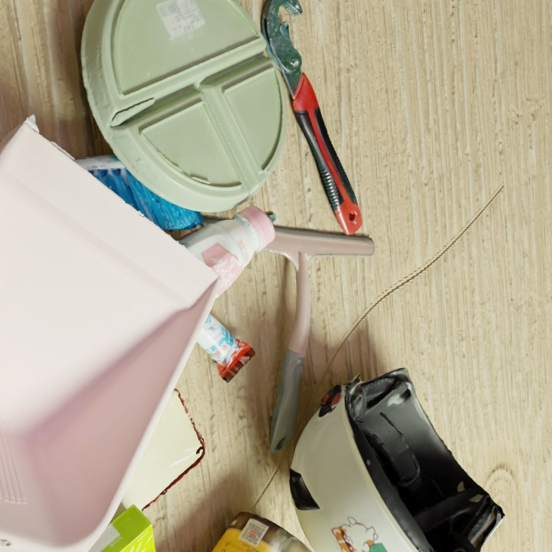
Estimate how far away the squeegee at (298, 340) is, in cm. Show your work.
Endpoints: (365, 235), (270, 449)
Real size ~ 25.1 cm
Size in the image = sqrt((365 - 270)**2 + (449 - 235)**2) = 234 px
Focal length ~ 700 px
Distance = focal length * real size / size in the image = 700 * 25.1 / 234 = 75.1 cm
